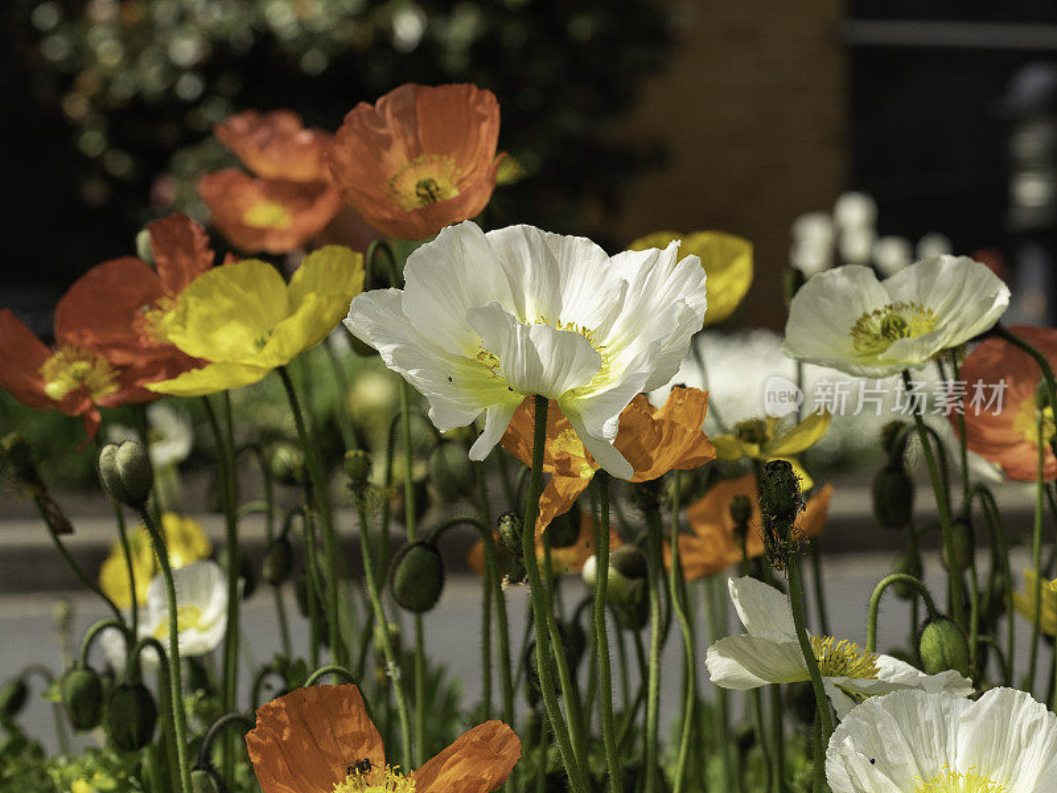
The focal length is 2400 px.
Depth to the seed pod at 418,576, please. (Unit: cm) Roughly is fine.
approx. 68 centimetres

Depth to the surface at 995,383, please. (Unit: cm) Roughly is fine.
approx. 76 centimetres

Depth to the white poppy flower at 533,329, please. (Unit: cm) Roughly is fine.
approx. 56 centimetres

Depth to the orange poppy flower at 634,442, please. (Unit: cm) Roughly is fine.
approx. 61 centimetres

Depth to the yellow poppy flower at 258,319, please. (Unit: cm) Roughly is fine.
approx. 67 centimetres

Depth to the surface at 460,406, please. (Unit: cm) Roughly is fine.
approx. 58 centimetres

